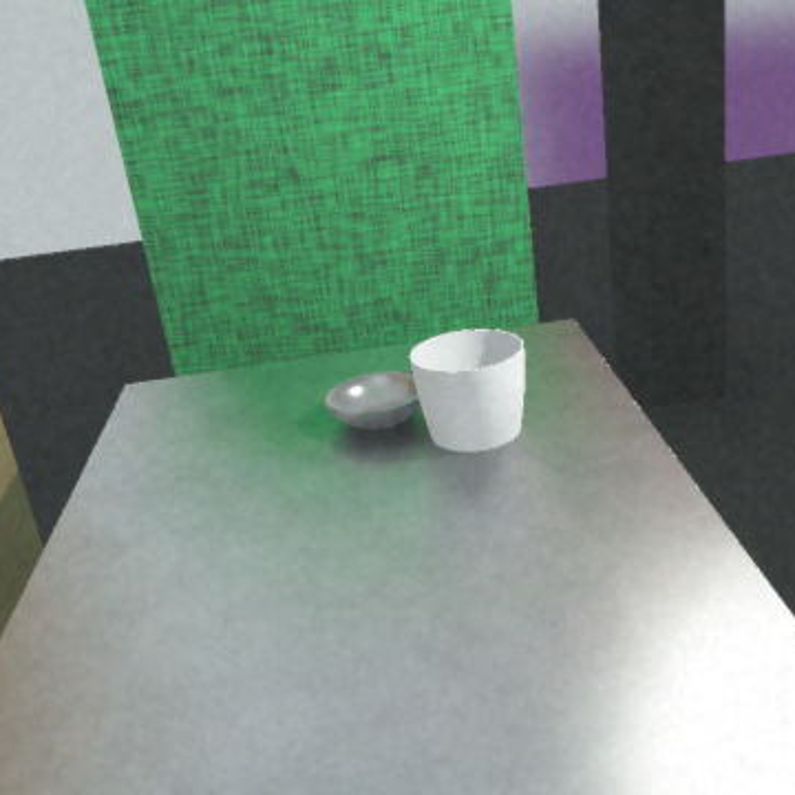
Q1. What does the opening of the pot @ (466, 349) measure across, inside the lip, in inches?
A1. 4.5

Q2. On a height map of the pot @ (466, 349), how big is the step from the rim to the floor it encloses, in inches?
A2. 3.3

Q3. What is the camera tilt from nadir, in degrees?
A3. 67

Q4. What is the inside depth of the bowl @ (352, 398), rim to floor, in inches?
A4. 1.1

